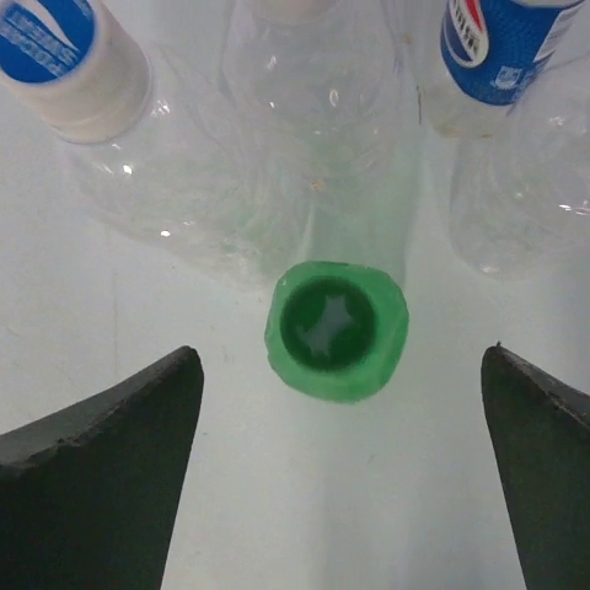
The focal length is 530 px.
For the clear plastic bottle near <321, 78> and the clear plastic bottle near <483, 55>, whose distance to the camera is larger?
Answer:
the clear plastic bottle near <483, 55>
